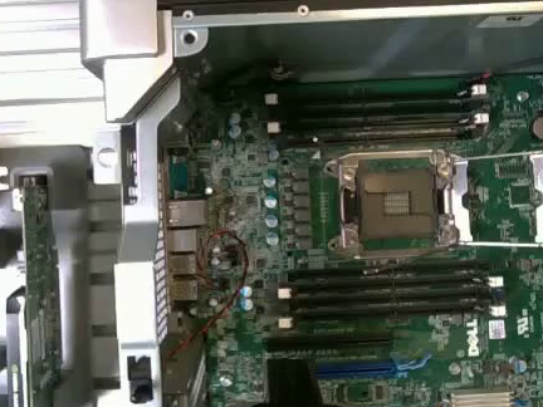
What's the range from the camera to the spot at (283, 366)? Report lengths in millimetres. A rough figure will do.
143

Checking: how far is the spot at (498, 215) from my camera right now? Report lengths in millimetres. A rough figure will do.
371

The spot at (224, 79) — depth? Report lengths in millimetres. A rough figure will do.
335

does the camera sit more than 200 millimeters from the spot at (372, 37)
Reply YES or NO.
YES

Give the depth of the spot at (176, 98) relative to the camera. Report lengths in millimetres. A rough figure will do.
225

Can you tell how far the spot at (504, 179) is from the camera? Report lengths in millimetres. A rough figure will do.
372

Tell me the distance from the viewpoint to the spot at (480, 147). Report lengths in millimetres. A rough figure will do.
371

